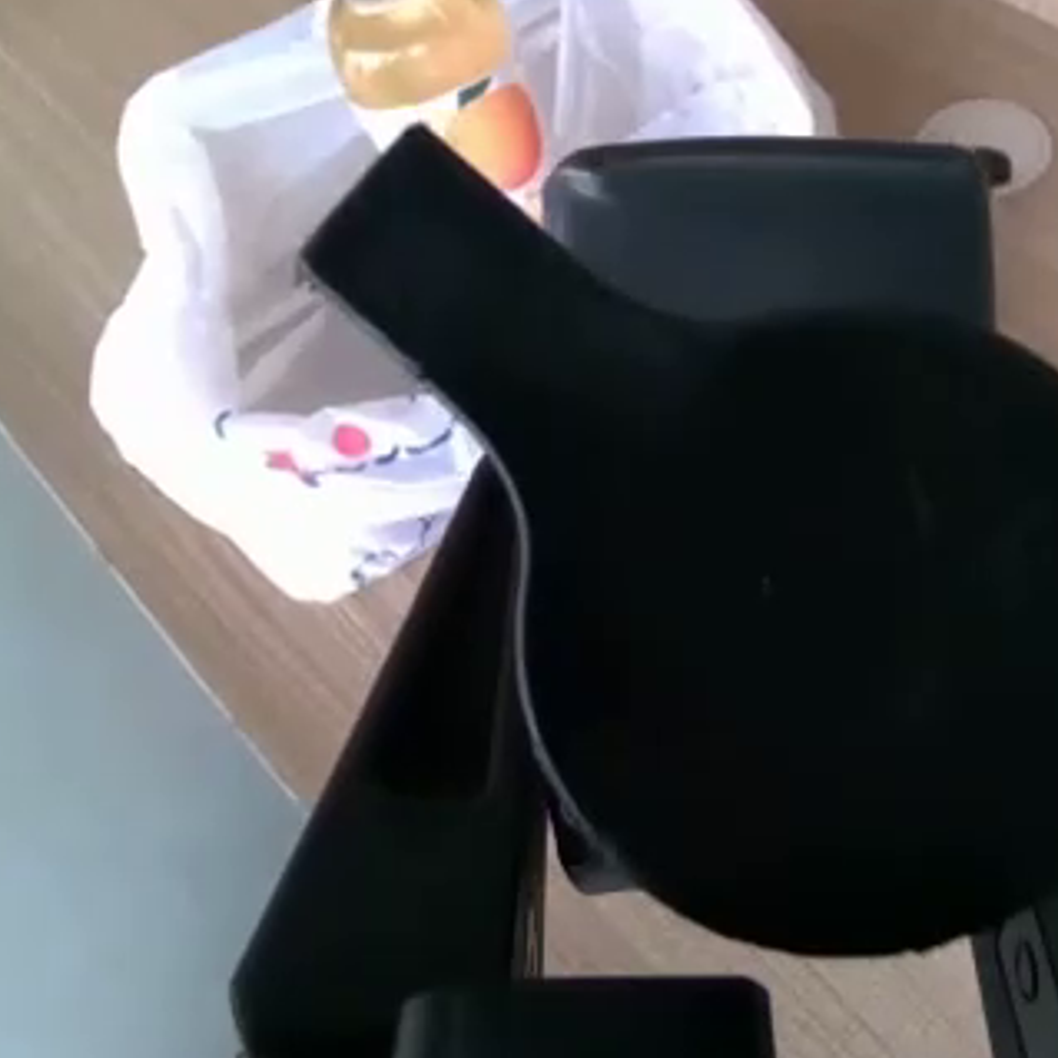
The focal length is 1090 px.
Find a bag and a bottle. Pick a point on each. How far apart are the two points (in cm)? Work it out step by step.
Bag: pixel (359, 485), depth ≈ 39.6 cm
Bottle: pixel (419, 34), depth ≈ 36.0 cm
Offset in the image plane ≈ 15.2 cm
Depth offset = 39.6 − 36.0 = 3.6 cm
Straight-line distance = √(offset in the image plane² + depth offset²) = √(15.2² + 3.6²) = 15.6 cm
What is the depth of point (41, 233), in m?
0.56
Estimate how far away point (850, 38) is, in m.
0.54
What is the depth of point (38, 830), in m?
1.18
